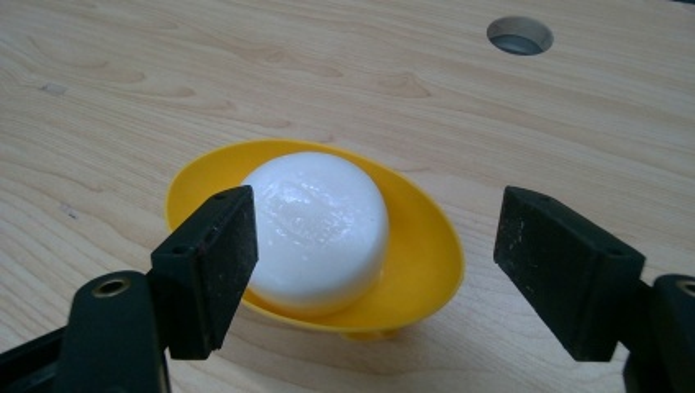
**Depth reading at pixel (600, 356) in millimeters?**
70

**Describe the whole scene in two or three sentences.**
A smooth, rounded white object sits in a shallow yellow dish on a light wood-grain surface. Two black gripper fingers reach in from the left and right, and there is a round hole in the surface near the top right.

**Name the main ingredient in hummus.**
Chickpeas

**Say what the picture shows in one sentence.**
The picture shows a black gripper open around a yellow dish holding a rounded white object on a wood-grain surface.

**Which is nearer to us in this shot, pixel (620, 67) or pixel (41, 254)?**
pixel (41, 254)

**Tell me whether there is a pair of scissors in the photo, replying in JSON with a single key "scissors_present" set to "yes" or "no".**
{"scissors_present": "no"}

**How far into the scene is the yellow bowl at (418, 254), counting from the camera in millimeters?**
151

